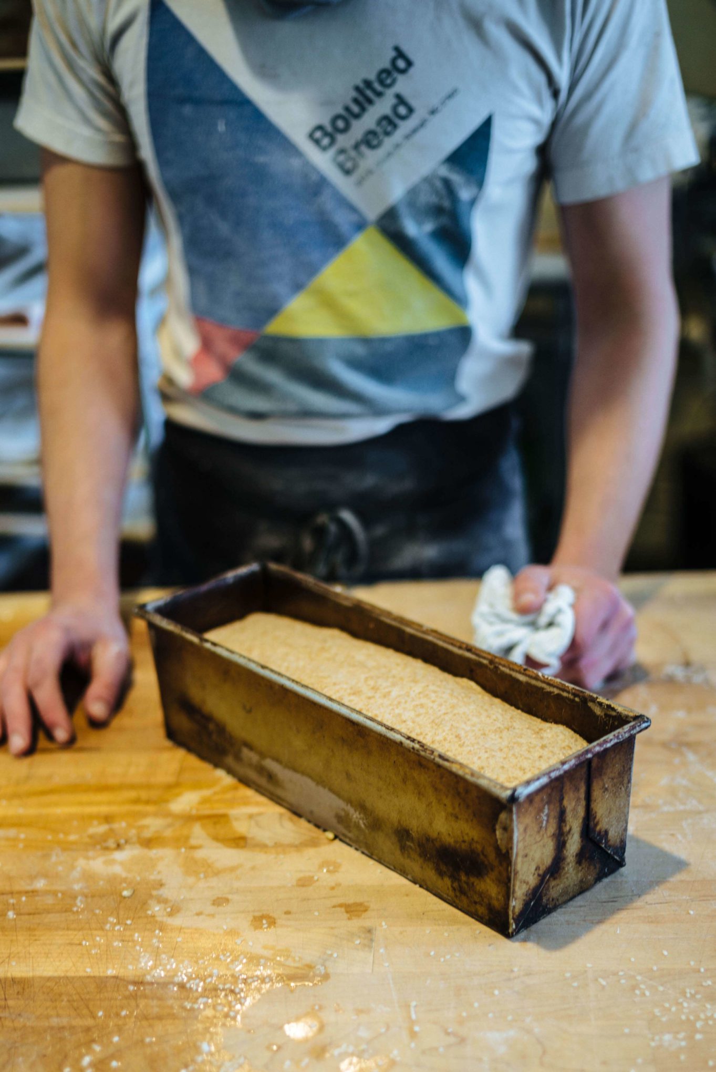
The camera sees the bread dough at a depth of 91.0 cm.
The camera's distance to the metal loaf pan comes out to 84.1 cm.
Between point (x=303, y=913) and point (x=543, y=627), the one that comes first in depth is point (x=303, y=913).
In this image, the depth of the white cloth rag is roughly 100.5 cm.
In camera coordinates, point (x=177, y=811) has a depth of 94.3 cm.
